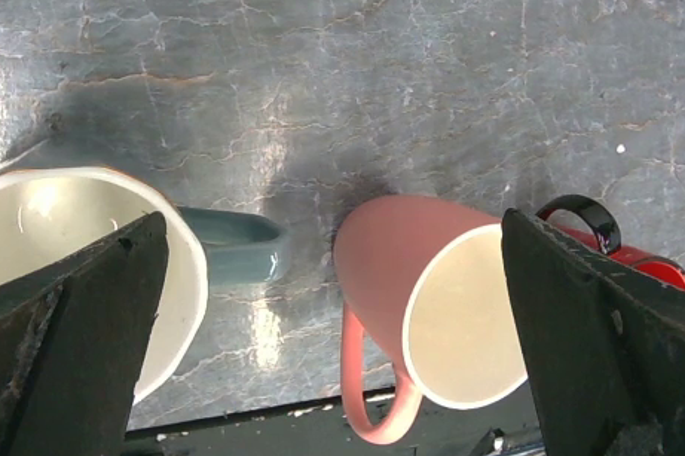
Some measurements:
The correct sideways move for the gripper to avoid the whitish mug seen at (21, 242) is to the right.
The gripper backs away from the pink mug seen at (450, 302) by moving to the left.
